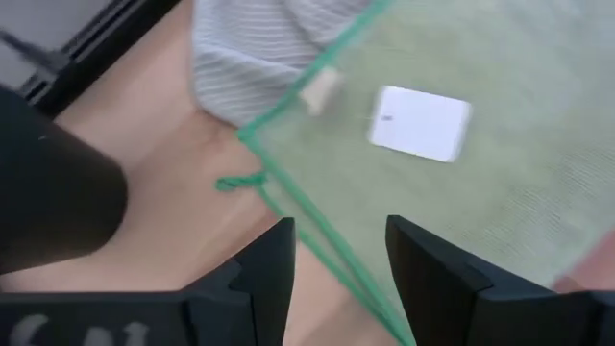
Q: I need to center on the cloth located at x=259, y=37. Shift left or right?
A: It's left for the cloth located at x=259, y=37.
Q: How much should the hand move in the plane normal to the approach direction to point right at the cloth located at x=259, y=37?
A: Move the gripper 4.8 cm to the left and 7.3 cm up.
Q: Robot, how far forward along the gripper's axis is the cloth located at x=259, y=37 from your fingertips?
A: 15.1 cm along the approach axis.
